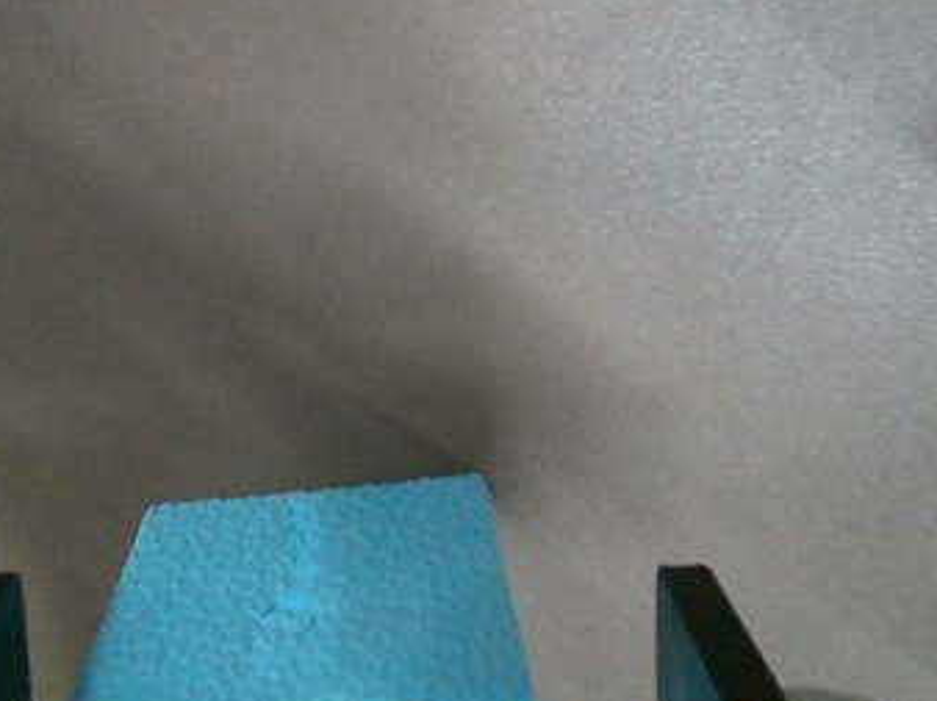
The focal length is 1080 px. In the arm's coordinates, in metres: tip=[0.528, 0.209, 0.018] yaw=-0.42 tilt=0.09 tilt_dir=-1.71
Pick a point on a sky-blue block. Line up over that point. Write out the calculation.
Sky-blue block: at (298, 669)
Where the gripper would land: (343, 583)
Gap right in the image ≈ -0.005 m
Gap up in the image ≈ 0.004 m
Image right, in the arm's axes = (cos(yaw), sin(yaw)) = (cos(-0.42), sin(-0.42)) = (0.913, -0.408)
Image up, in the arm's axes = (-sin(yaw), cos(yaw)) = (0.408, 0.913)
Move = gap right * image right + gap up * image up = -0.005 * (0.913, -0.408) + 0.004 * (0.408, 0.913) = (-0.003, 0.006) m
New position = tip + move = (0.528, 0.209) + (-0.003, 0.006) = (0.525, 0.215) m
Length of the move = sqrt((-0.003)^2 + 0.006^2) = 0.007 m
Already lined up (within 0.02 m)? 0.007 < 0.02, so yes
